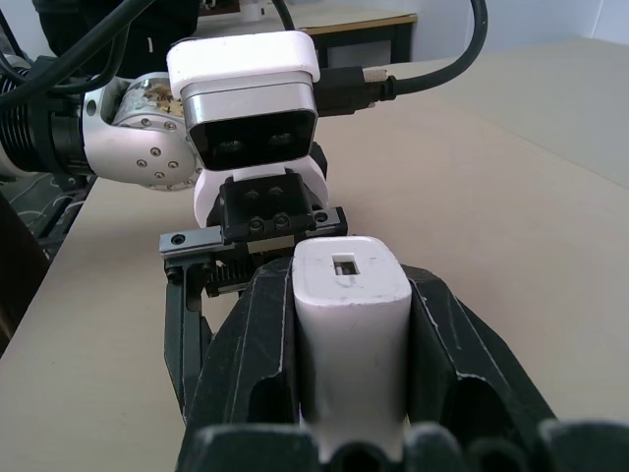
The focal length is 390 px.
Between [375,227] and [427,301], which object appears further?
[375,227]

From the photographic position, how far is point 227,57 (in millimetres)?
109

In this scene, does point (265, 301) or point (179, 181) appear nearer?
point (265, 301)

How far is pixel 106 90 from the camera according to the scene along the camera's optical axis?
216mm

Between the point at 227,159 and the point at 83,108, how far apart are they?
0.13 meters

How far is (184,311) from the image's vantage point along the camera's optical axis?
0.466 feet

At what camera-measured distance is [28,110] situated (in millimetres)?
207

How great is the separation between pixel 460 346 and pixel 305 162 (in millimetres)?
127

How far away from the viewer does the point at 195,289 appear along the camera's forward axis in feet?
0.49

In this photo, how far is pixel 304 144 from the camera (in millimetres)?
140

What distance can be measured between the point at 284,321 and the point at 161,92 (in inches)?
7.73

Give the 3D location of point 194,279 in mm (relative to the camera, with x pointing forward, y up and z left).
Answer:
(151, -18, 44)

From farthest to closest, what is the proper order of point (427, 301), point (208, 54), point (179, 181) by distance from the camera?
point (179, 181) > point (208, 54) > point (427, 301)

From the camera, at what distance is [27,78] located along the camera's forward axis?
20.4 cm

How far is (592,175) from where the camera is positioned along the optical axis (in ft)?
1.02

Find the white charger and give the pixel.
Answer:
(350, 324)

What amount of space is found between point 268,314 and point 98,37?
129 millimetres

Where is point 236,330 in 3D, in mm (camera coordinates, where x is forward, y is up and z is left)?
(66, -16, 12)
